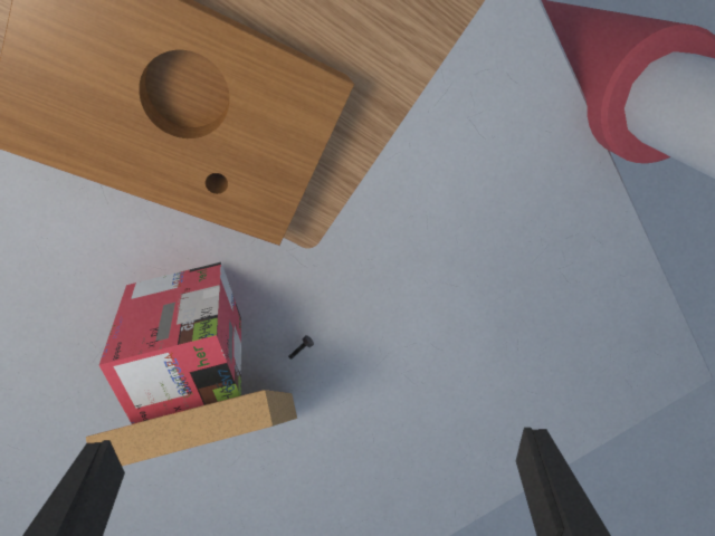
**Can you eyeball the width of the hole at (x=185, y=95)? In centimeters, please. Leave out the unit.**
4.8

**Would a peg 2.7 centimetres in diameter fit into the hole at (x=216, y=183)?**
No.

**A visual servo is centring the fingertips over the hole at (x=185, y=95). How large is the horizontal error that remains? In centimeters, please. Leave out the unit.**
5.6

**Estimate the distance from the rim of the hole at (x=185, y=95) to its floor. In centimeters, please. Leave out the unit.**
2.4

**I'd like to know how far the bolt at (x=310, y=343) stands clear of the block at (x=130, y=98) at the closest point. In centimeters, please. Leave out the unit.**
9.3

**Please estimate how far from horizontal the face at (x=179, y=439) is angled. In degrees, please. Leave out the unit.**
44

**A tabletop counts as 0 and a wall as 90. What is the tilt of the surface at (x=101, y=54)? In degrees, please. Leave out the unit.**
0

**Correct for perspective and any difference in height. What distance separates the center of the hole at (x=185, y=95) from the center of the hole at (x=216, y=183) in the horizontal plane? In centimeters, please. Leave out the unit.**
5.3

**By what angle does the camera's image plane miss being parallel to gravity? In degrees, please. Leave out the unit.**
59

